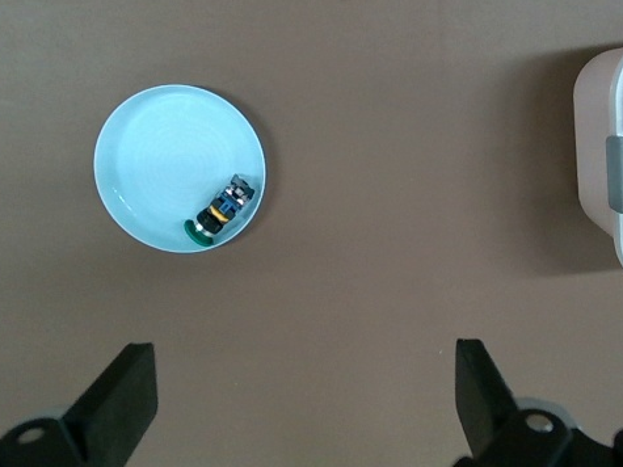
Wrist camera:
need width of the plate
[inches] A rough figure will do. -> 7 in
